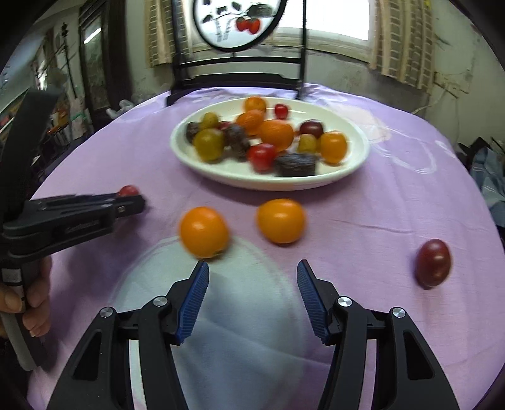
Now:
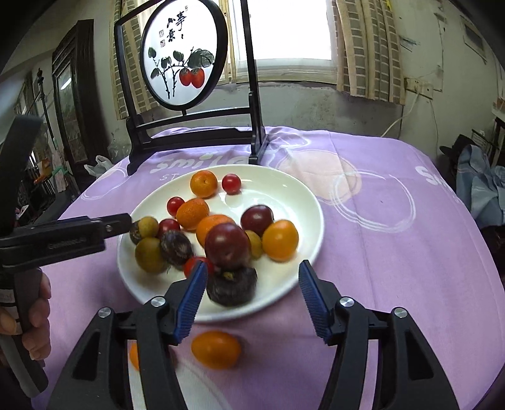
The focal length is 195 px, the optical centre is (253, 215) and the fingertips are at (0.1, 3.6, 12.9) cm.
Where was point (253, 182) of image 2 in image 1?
[301, 113]
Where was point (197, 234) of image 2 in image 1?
[257, 134]
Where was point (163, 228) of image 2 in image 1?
[222, 127]
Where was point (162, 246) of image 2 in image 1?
[228, 134]
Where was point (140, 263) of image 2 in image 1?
[199, 150]
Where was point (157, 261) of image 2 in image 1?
[218, 148]
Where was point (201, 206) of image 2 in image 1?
[259, 117]
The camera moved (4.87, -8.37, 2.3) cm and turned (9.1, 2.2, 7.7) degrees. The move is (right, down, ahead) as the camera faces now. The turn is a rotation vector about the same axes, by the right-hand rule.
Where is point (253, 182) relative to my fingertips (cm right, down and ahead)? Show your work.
Match in image 1: (301, 113)
Lens distortion: too large to triangulate
Depth ≈ 30.3 cm
Right of the camera = (x - centre x) · depth / focal length = (253 - 253) · 30.3 / 195 = 0.0 cm
Down from the camera = (y - centre y) · depth / focal length = (182 - 215) · 30.3 / 195 = -5.1 cm
From the fingertips = (right, down, depth) - fingertips = (0.0, -5.1, 30.3) - (0.1, 3.6, 12.9) = (-0.1, -8.7, 17.4) cm
Would closing now pinch that exact spot? no
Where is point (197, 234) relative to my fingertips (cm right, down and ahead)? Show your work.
Match in image 1: (257, 134)
Lens distortion: too large to triangulate
Depth ≈ 20.3 cm
Right of the camera ≈ -6.0 cm
Down from the camera ≈ 2.1 cm
From the fingertips = (right, down, depth) - fingertips = (-6.0, 2.1, 20.3) - (0.1, 3.6, 12.9) = (-6.1, -1.5, 7.4) cm
Would closing now pinch that exact spot? no
